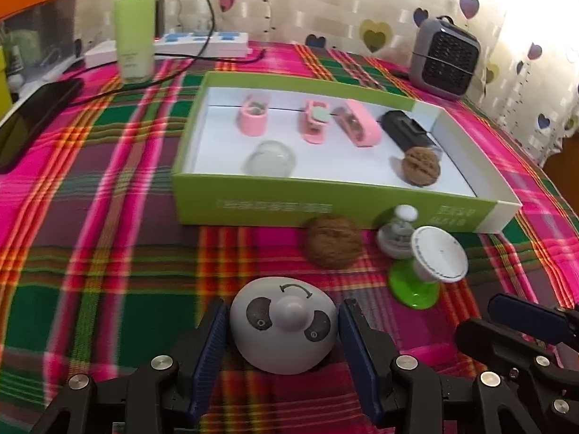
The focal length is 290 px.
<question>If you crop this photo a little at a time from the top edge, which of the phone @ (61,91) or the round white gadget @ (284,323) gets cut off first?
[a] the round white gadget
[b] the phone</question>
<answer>b</answer>
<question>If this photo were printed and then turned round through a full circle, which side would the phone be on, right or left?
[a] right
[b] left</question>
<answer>b</answer>
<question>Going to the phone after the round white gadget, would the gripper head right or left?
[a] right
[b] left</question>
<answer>b</answer>
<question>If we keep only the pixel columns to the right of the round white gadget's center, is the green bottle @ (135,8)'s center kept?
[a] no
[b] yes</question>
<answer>a</answer>
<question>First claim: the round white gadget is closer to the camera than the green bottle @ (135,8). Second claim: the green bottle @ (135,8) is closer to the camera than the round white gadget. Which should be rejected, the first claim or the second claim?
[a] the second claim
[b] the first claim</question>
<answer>a</answer>
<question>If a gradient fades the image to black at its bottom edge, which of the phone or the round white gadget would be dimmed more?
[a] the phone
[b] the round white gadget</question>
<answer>b</answer>
